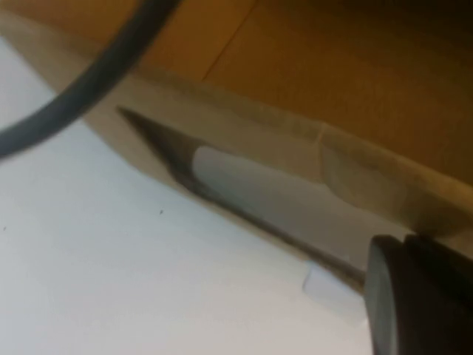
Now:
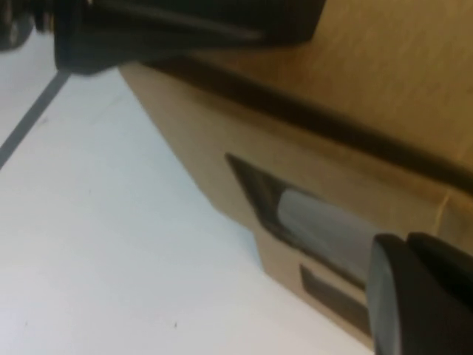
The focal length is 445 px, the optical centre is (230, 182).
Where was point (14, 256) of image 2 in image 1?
out of view
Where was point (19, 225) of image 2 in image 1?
out of view
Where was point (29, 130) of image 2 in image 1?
out of view
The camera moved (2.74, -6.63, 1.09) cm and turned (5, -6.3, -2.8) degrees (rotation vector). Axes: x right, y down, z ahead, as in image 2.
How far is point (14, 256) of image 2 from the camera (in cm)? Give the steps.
Same point in image 1: out of view, so can't triangulate
Depth by eye: about 53.7 cm
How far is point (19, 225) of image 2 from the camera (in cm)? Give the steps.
Same point in image 1: out of view, so can't triangulate
Depth by eye: about 56.2 cm
